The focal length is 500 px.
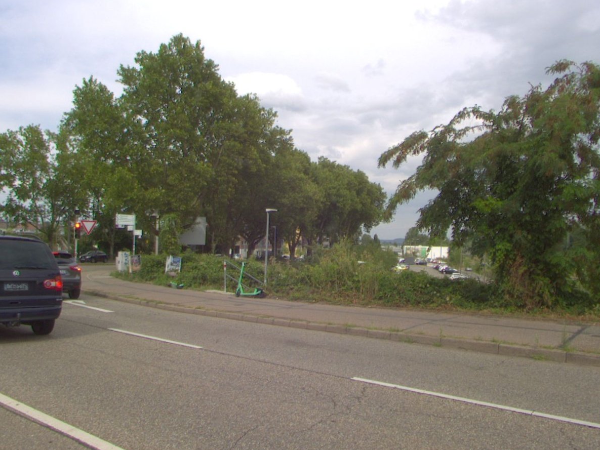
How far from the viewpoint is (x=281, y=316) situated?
1164 cm

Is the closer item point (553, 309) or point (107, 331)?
point (107, 331)

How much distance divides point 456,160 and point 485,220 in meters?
1.73

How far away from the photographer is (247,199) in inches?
2152

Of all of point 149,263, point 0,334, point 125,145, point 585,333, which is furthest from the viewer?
point 125,145

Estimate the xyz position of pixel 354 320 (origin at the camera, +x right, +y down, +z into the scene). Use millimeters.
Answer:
(1217, 2062, 11071)

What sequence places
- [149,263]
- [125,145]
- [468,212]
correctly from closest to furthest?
1. [468,212]
2. [149,263]
3. [125,145]

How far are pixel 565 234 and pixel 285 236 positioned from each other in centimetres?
6505

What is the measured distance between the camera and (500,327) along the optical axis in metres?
10.0

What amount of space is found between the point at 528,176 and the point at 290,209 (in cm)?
4775

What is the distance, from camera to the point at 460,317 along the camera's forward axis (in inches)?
454

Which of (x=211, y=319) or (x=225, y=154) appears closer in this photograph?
(x=211, y=319)

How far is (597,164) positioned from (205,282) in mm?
14420

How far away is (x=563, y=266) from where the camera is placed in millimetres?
11132

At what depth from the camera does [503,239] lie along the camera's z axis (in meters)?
12.2

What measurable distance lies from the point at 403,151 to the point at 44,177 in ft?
205

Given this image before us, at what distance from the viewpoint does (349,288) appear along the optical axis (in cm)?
1517

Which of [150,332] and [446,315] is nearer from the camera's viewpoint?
[150,332]

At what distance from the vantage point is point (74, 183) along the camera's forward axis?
69898mm

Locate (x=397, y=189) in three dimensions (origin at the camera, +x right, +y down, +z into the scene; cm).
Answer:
(248, -87, 1272)

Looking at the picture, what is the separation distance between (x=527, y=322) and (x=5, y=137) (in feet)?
197

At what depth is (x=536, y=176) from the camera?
11.2m

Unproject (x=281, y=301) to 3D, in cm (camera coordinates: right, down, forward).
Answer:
(-55, 226, 1507)
